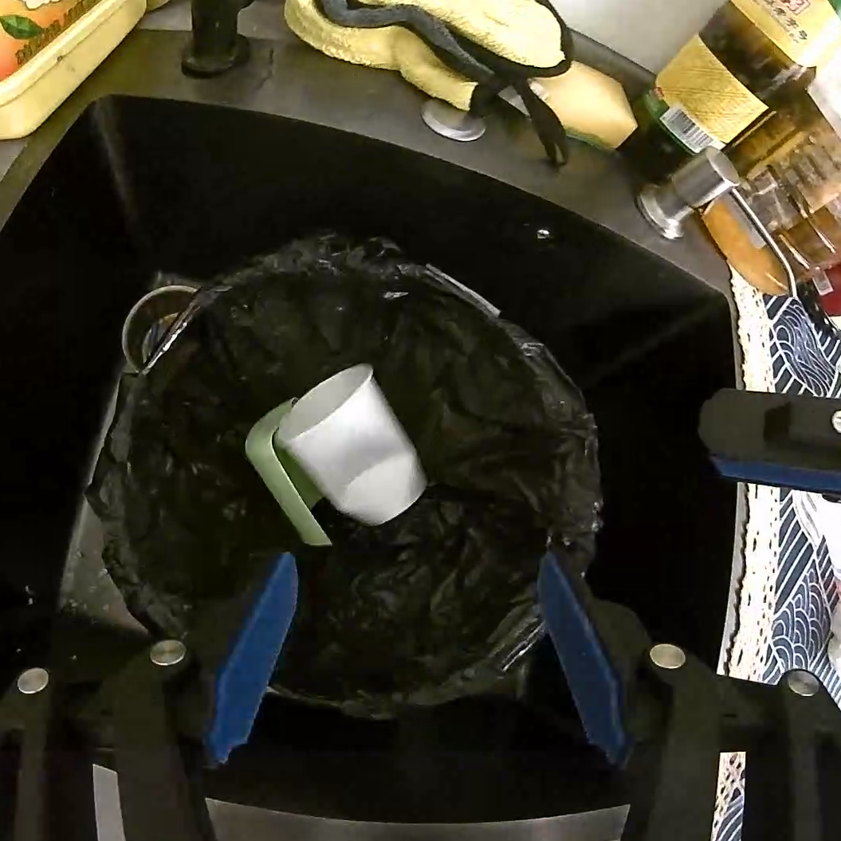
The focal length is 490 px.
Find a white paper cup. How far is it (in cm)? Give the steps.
Position in the image: (358, 443)
Endpoints: (272, 495), (401, 426)
Size in pixels = sqrt((401 - 272)^2 + (495 - 426)^2) = 146 px
Real size: about 9.6 cm
Depth = focal length * real size / size in pixels = 490 * 9.6 / 146 = 32.2 cm
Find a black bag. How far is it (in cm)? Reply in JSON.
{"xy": [484, 414], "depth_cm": 30.2}
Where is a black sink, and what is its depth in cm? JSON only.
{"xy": [21, 382], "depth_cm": 20.5}
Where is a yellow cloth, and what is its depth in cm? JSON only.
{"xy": [420, 31], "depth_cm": 20.0}
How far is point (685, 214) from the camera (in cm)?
24.5
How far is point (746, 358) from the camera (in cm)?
25.4
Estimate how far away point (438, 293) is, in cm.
27.1
